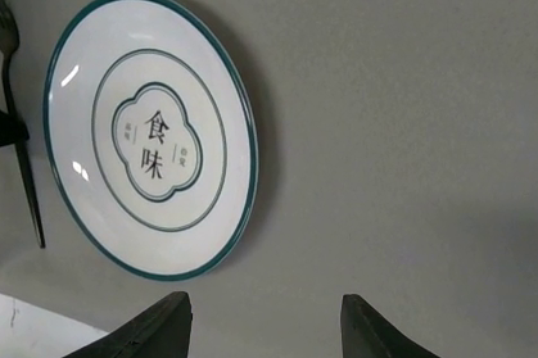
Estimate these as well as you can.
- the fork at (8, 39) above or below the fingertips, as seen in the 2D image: above
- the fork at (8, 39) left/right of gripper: left
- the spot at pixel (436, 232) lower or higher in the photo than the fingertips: higher
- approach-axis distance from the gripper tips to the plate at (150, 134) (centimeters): 18.3
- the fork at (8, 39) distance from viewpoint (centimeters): 37.4
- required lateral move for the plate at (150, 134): left
